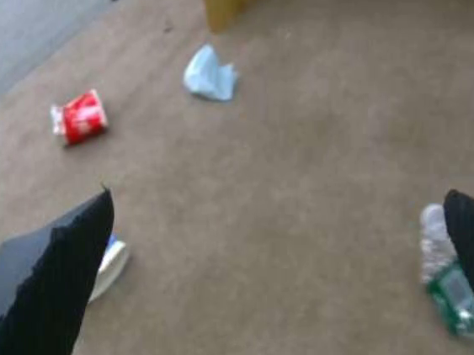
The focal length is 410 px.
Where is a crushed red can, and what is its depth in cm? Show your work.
Pixel: (79, 120)
Edges: (53, 129), (103, 109)
Apparent size = √((103 − 53)² + (129 − 109)²) = 54 px
Actual size ≈ 10.9 cm
Depth = focal length × actual size ÷ apparent size = 410 × 10.9 ÷ 54 = 82.8 cm
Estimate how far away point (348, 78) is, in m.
0.795
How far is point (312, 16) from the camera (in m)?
1.002
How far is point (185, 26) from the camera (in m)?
1.168
